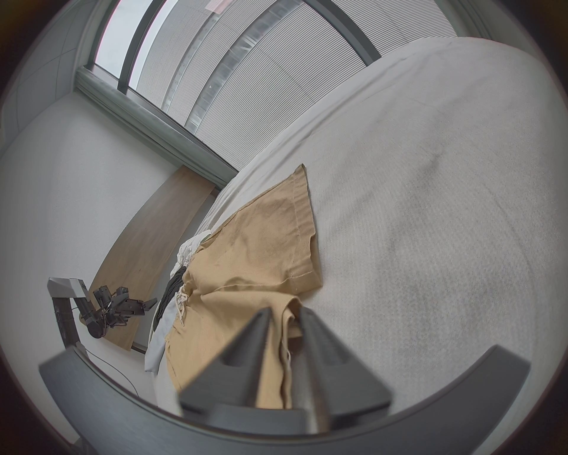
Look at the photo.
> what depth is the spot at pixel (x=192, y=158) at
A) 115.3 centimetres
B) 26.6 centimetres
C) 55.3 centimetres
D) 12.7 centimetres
A
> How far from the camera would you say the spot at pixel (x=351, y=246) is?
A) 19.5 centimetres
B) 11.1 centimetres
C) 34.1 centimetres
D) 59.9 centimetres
B
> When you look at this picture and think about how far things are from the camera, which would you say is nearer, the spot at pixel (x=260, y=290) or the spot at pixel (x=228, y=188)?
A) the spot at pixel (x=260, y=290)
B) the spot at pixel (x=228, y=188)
A
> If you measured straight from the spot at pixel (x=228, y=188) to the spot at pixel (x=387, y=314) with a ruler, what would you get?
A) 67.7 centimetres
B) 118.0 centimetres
B
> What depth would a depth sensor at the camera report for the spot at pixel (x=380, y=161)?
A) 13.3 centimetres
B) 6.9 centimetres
A
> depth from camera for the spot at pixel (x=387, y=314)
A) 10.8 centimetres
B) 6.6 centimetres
B
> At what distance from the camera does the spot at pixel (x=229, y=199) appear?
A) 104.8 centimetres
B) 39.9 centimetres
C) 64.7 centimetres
C
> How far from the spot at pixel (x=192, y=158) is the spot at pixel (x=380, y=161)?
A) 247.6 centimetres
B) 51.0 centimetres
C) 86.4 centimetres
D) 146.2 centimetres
D
